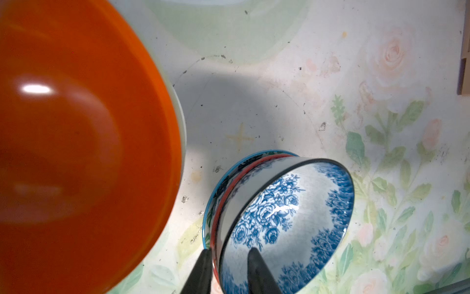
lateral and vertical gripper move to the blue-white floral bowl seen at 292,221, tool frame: right by 6.6 cm; down by 4.6 cm
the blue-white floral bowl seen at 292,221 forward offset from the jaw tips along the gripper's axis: 6.3 cm
